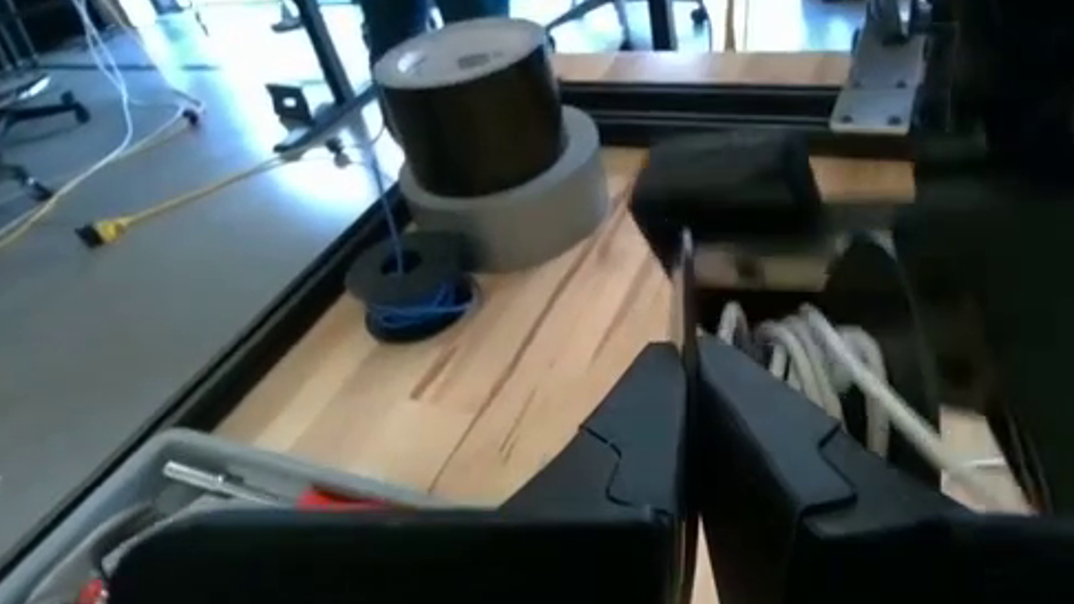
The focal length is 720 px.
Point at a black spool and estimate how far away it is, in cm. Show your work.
Pixel: (467, 80)
Endpoints: (393, 128), (556, 87)
Apparent size = sqrt((556 - 393)^2 + (128 - 87)^2) = 168 px
Actual size: about 10.1 cm
Distance from the camera = focal length * actual size / apparent size = 720 * 10.1 / 168 = 43.3 cm
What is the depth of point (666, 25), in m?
2.151
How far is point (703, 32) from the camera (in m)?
2.664
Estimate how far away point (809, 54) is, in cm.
62.2
